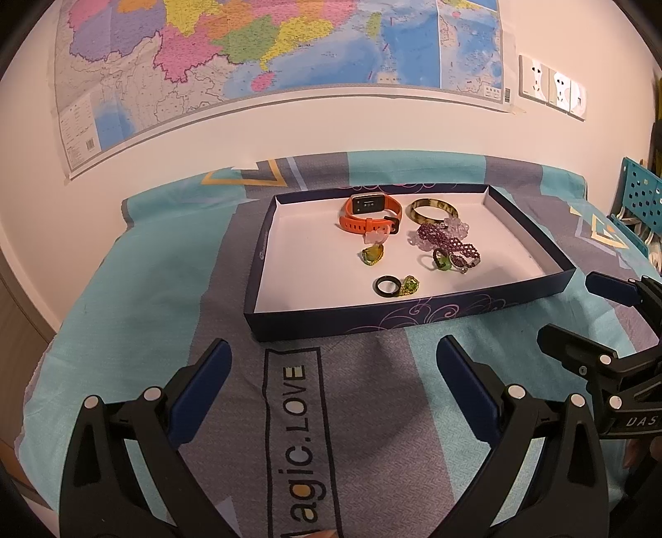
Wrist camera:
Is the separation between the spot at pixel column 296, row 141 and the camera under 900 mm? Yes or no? Yes
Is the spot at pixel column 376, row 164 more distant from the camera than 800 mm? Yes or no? No
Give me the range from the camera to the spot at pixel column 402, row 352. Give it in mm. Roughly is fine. 164
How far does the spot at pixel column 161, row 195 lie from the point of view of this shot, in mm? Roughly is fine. 365
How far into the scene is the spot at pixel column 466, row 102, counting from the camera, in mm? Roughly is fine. 322
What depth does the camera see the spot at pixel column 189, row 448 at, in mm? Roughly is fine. 111
